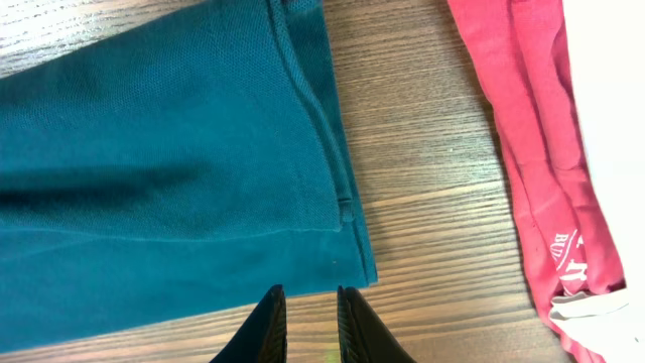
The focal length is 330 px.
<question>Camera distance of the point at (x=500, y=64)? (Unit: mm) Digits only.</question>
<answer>141</answer>
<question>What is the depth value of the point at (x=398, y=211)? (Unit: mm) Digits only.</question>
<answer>202</answer>
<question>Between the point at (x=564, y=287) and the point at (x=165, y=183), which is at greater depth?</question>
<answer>point at (x=564, y=287)</answer>
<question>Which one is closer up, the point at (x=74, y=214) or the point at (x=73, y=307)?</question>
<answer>point at (x=74, y=214)</answer>
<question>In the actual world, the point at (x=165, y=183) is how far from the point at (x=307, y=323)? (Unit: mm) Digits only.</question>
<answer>155</answer>
